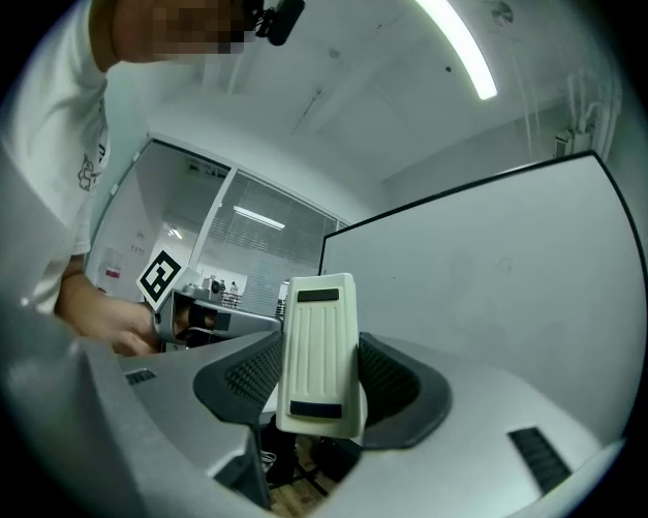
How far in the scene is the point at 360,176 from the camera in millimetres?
2339

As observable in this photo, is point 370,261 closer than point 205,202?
Yes

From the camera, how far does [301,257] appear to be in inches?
60.92

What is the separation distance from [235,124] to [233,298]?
1825 mm

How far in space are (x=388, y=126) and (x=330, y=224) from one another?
172.6 centimetres

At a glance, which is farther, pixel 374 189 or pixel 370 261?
pixel 374 189

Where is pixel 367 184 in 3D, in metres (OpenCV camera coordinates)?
(0.731, -1.254, 2.428)

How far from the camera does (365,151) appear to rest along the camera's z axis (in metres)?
2.220

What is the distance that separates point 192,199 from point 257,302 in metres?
1.162

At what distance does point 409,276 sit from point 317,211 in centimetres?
146.1

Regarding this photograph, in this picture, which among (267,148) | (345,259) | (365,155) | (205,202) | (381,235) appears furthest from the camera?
(365,155)

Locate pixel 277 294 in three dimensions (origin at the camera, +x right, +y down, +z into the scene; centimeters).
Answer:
(-42.1, 31.9, 136.1)

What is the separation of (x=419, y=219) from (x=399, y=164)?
8.680ft

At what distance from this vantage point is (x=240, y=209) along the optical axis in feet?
4.090

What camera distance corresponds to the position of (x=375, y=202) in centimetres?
249.0

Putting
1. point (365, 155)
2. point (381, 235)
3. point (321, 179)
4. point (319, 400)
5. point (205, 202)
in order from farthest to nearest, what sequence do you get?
point (365, 155) > point (321, 179) > point (205, 202) > point (381, 235) > point (319, 400)

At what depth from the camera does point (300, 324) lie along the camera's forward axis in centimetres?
10.0

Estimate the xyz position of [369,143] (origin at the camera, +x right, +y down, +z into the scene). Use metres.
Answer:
(0.713, -1.816, 2.062)

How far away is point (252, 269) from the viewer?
1264 mm

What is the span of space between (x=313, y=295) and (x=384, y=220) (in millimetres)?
572

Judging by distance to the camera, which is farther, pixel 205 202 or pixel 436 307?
pixel 205 202

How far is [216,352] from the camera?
56 mm

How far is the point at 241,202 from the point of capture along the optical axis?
1256 millimetres
